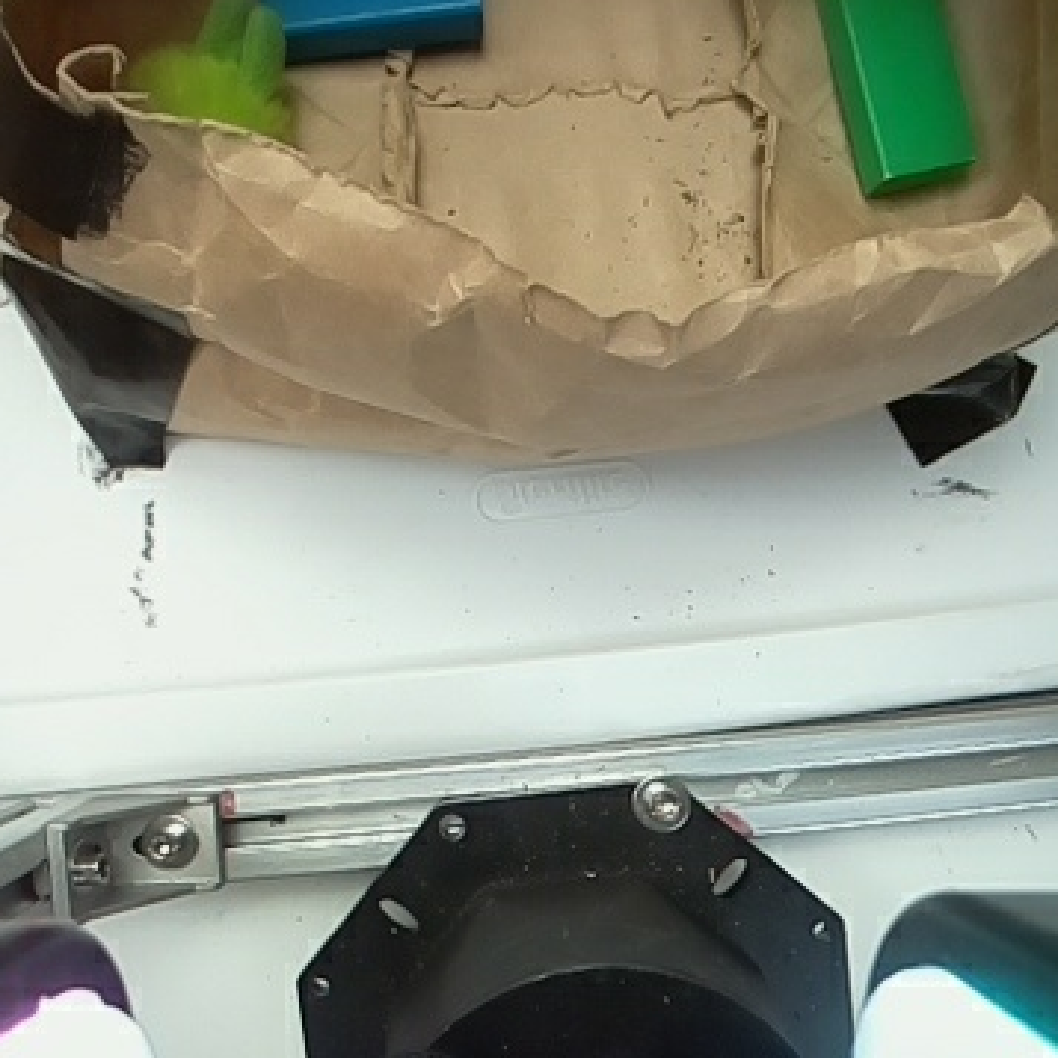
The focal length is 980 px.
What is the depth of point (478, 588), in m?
0.291
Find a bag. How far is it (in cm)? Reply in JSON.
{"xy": [552, 339], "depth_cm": 16.5}
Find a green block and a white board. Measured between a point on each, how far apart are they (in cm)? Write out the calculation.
Green block: pixel (899, 75), depth ≈ 26.8 cm
White board: pixel (552, 591), depth ≈ 29.1 cm
Gap in the image plane ≈ 17.6 cm
Depth gap = 29.1 - 26.8 = 2.3 cm
Straight-line distance = √(gap in the image plane² + depth gap²) = √(17.6² + 2.3²) = 17.7 cm
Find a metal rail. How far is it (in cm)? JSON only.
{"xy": [760, 798], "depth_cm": 28.8}
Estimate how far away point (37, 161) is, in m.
0.164
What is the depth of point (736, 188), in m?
0.288
